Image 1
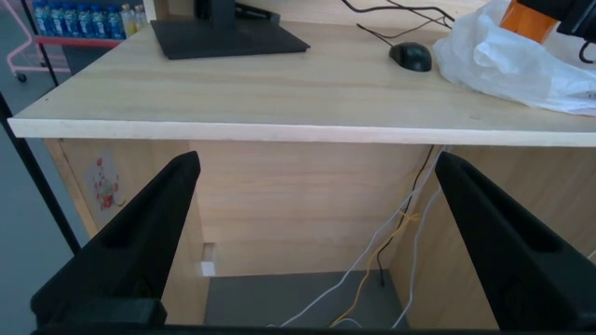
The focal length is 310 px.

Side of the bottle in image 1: left.
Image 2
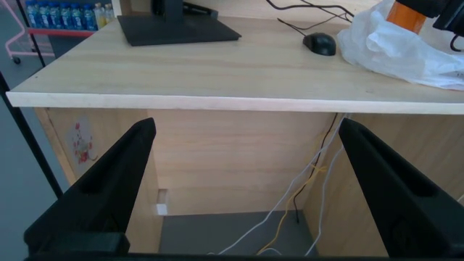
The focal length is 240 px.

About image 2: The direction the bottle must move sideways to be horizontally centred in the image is right.
